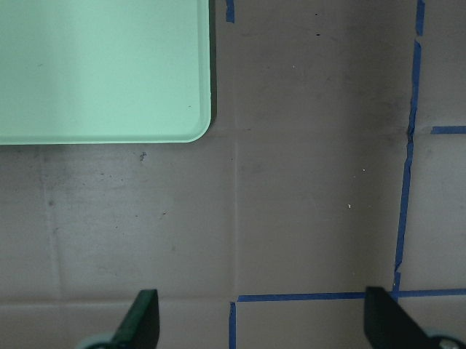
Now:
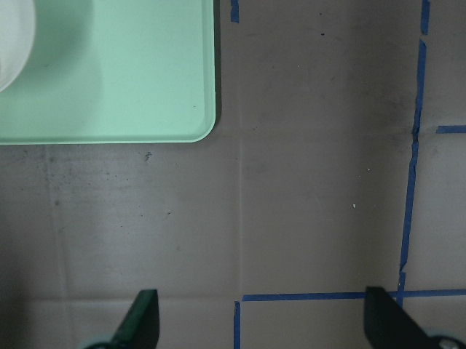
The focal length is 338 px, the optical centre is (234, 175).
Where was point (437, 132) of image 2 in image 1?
[431, 133]
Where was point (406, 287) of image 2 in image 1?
[401, 287]
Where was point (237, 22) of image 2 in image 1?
[233, 22]
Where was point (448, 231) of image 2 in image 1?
[442, 231]
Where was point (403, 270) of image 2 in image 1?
[398, 270]
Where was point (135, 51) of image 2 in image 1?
[130, 51]
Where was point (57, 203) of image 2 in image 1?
[51, 203]
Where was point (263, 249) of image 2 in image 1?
[259, 250]
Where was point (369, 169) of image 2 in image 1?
[364, 170]
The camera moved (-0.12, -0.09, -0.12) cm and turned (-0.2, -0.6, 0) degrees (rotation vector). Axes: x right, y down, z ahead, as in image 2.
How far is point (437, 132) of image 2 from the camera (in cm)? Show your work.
Same point in image 1: (431, 133)
Lens distortion: small
Without the rotation = (431, 133) rotated by (0.2, 0.6, 0) degrees = (436, 132)
Parallax in x = 436 - 437 = -1 px, too small to triangulate
Estimated depth: about 44.0 cm
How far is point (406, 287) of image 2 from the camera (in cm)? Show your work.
Same point in image 1: (401, 287)
Lens distortion: small
Without the rotation = (401, 287) rotated by (0.2, 0.6, 0) degrees = (405, 286)
Parallax in x = 405 - 406 = -1 px, too small to triangulate
Estimated depth: about 48.5 cm
